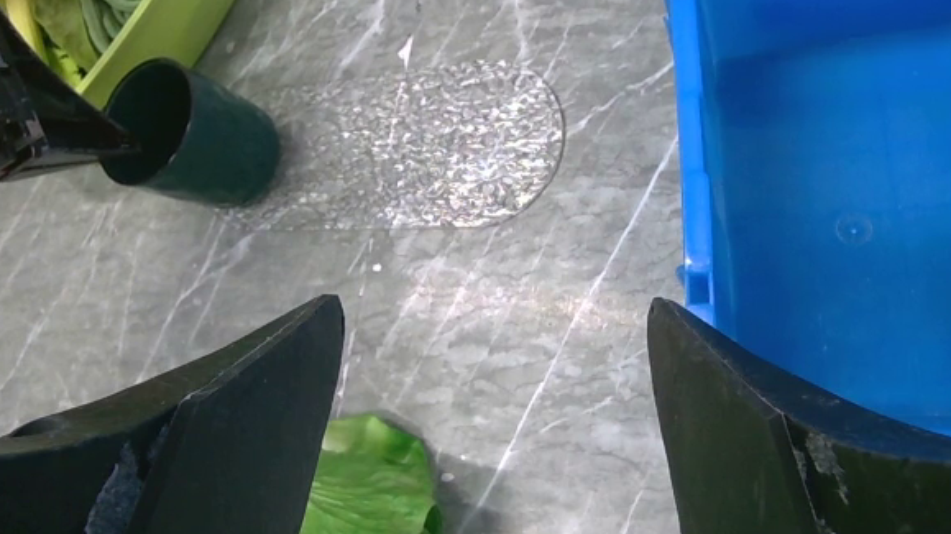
What's the grasp width for the dark teal round cup? Use centimetres. Tell me briefly. Close to 8.0 centimetres.
